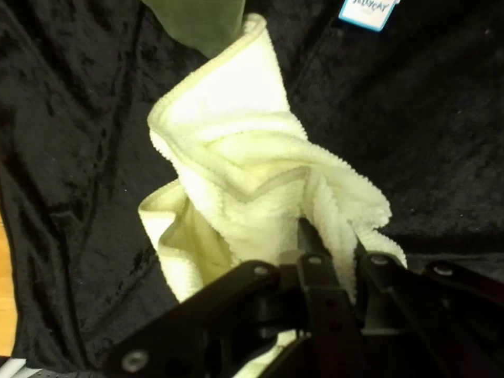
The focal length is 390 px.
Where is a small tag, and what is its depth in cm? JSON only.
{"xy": [369, 17], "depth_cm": 26.1}
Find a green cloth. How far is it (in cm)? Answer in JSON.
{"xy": [201, 22], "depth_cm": 26.5}
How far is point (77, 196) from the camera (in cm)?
32.1
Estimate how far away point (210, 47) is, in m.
0.272
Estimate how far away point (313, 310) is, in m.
0.094
